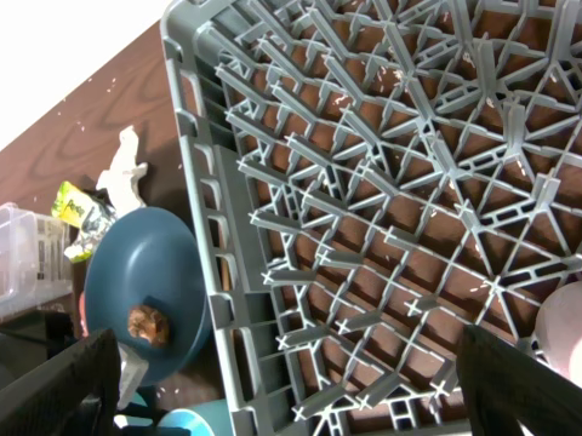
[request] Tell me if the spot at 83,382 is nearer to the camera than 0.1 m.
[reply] Yes
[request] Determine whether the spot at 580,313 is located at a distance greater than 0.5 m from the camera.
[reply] No
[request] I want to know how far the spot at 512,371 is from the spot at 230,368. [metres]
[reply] 0.285 m
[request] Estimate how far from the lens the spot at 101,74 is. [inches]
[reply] 25.3 in
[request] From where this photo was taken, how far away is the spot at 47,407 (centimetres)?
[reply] 6.6 cm
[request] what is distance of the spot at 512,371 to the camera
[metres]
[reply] 0.071 m
